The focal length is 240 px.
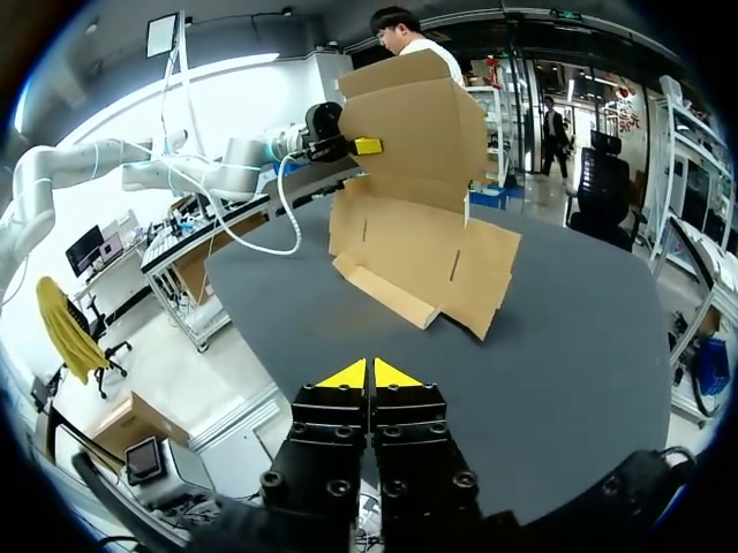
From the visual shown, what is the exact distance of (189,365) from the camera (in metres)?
1.250

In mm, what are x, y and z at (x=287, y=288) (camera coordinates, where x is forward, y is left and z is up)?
(462, 166, -23)

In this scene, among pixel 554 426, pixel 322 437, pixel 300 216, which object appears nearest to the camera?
pixel 322 437

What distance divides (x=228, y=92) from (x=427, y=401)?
12.668 feet

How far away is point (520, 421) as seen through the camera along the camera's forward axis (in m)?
0.189

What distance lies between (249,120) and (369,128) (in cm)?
345.3

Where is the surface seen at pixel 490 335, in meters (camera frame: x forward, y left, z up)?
(0.293, -0.161, -0.079)

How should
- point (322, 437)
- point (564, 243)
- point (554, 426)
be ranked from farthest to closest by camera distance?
point (564, 243)
point (554, 426)
point (322, 437)

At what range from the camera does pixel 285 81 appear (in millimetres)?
2649

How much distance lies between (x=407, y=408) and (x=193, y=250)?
1720mm

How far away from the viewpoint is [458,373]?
0.847 feet

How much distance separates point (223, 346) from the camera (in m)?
1.383

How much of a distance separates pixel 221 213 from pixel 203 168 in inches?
39.15

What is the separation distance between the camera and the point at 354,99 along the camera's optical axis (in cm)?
29.9

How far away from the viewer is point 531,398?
0.206 m

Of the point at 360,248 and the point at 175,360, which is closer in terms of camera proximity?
the point at 360,248

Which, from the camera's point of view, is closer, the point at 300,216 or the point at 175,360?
the point at 300,216

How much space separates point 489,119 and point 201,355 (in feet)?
10.937

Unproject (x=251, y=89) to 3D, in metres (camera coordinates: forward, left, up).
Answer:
(2.378, 1.710, 2.689)

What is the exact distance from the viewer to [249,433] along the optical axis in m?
0.802

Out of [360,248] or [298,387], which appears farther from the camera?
[360,248]

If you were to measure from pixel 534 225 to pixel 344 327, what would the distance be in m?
0.540

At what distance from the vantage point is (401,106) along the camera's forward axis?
0.846 feet
